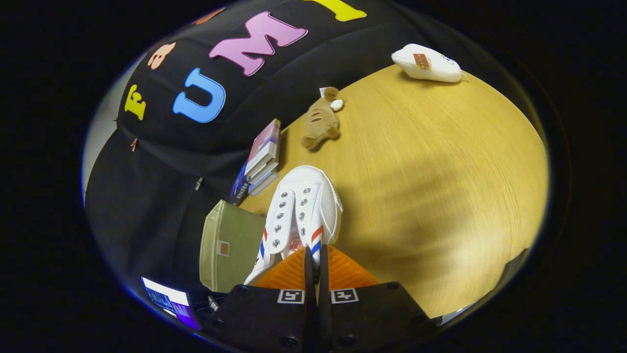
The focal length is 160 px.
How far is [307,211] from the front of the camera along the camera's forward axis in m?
0.157

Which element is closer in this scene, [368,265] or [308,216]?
[308,216]

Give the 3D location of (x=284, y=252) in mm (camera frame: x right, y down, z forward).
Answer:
(-32, 75, 138)

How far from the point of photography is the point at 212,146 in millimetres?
871

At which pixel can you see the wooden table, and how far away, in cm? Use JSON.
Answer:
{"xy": [431, 186], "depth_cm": 20.1}

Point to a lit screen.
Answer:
[169,299]

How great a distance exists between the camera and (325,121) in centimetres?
40.4

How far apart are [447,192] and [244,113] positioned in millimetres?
867

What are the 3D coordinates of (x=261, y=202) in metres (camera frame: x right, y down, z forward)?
(-0.206, 0.080, 0.554)

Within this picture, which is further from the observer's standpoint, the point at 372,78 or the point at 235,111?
the point at 235,111

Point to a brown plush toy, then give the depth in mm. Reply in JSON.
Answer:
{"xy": [319, 122], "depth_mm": 408}

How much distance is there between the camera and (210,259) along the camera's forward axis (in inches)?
14.68

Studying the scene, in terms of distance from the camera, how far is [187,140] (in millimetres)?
774

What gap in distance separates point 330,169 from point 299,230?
25.5 cm

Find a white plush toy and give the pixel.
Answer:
[427,63]

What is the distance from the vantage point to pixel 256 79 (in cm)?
52.2

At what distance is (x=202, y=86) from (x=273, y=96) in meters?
0.393

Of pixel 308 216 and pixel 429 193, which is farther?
pixel 429 193

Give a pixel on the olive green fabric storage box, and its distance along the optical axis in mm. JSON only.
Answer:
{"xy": [230, 245], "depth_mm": 302}

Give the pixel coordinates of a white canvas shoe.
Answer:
(303, 206)

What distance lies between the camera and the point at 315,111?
44.5 cm

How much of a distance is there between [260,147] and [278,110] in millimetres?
292

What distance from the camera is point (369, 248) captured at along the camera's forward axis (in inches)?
9.28
